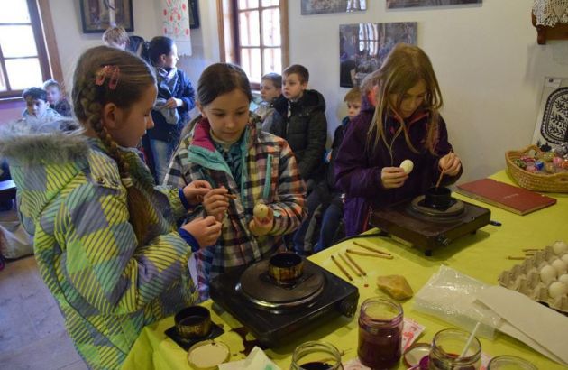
The wooden stick seen at (370, 254) is how far from the camera? Round it.
It's roughly 1.6 meters from the lens.

How far off is the spot at (215, 174) from whoever took this picture? Round it.
The spot at (215, 174) sits about 1.7 meters away.

Which is further off, the black ceramic bowl seen at (193, 322) or the red notebook seen at (505, 196)?
The more distant is the red notebook.

is the child in background seen at (237, 175) behind the plastic bag seen at (456, 301) depth-wise
Answer yes or no.
Yes.

What distance is the electric hot plate seen at (283, 300) from the camera at? Round it.
It's roughly 1.2 meters from the lens.

Depth of the spot at (490, 39) from the viewer? Round it.
Maybe 2.3 meters.

